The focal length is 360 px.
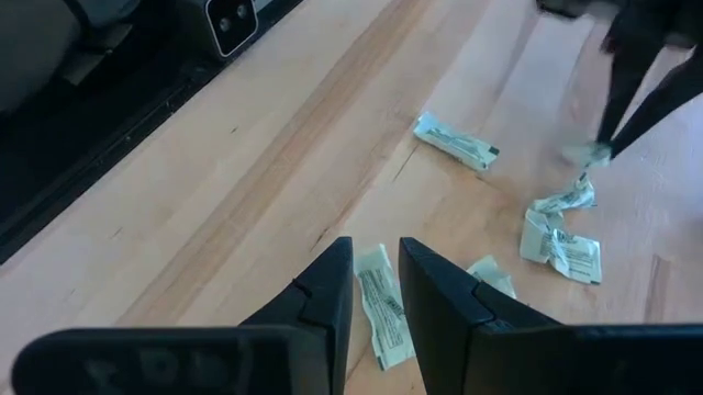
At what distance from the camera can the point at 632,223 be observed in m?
0.237

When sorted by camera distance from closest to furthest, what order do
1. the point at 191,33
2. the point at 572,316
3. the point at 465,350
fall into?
the point at 465,350 < the point at 572,316 < the point at 191,33

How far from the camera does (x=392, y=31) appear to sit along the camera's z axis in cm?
30.5

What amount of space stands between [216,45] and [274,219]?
0.131 meters

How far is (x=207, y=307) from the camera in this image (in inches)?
7.46

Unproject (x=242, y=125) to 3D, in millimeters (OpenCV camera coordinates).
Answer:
(-74, -48, 246)

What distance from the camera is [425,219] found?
0.737ft

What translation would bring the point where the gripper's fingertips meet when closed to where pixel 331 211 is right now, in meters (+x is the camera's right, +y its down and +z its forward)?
(-0.022, -0.009, 0.113)

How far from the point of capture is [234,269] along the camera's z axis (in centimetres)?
20.0

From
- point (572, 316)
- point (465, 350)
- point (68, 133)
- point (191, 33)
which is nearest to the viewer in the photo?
point (465, 350)

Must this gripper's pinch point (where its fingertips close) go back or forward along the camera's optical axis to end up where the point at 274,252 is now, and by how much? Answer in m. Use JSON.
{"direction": "forward", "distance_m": 0.097}

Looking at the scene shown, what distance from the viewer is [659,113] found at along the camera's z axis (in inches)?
8.36

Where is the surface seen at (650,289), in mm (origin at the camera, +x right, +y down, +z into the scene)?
(183, 57, 216)

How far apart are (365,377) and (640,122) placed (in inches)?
8.78

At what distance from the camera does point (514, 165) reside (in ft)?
0.822

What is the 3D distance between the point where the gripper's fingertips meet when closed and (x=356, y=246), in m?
0.104

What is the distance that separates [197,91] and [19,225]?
132 millimetres

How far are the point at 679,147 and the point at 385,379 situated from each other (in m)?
0.284

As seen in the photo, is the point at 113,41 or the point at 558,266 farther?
the point at 113,41

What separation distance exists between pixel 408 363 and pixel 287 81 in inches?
8.11

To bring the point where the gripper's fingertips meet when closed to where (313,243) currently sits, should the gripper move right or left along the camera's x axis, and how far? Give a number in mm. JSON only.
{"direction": "left", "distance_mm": 32}

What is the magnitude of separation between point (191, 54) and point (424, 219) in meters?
0.204

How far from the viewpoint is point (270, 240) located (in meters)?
0.209

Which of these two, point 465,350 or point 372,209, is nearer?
point 465,350

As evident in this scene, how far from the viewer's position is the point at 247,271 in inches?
7.88

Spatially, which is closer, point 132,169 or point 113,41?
point 132,169

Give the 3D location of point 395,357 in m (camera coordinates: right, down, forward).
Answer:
(0.023, 0.083, 0.183)
